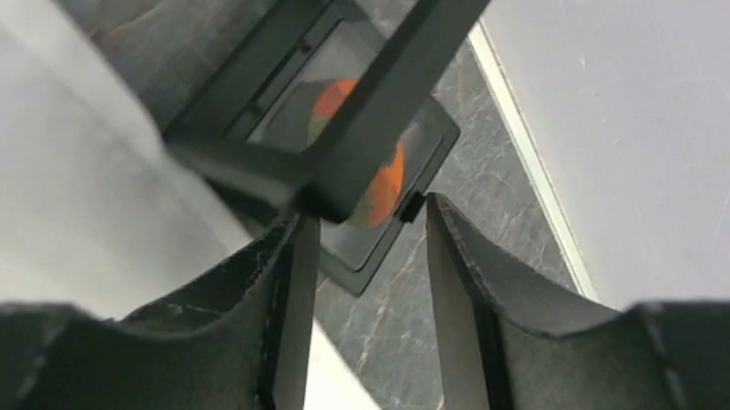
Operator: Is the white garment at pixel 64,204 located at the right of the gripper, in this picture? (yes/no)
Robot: no
